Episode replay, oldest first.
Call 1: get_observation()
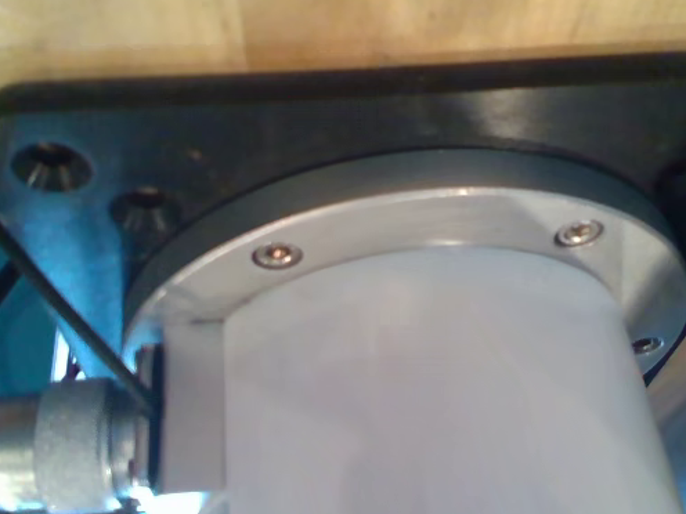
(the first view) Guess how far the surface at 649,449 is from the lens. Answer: 5.5 in
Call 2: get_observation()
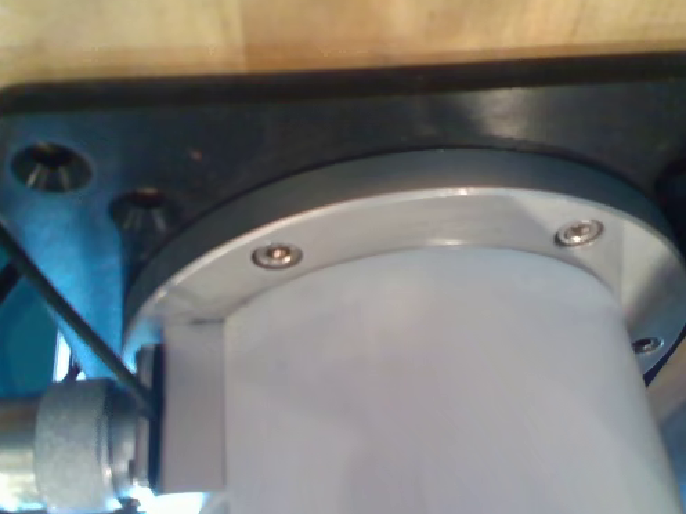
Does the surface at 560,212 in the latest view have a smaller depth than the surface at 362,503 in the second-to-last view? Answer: no
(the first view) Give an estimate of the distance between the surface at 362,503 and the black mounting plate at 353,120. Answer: 2.3 in
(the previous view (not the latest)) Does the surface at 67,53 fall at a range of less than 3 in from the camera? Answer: no
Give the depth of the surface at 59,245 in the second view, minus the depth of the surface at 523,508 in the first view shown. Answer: 1.1 in
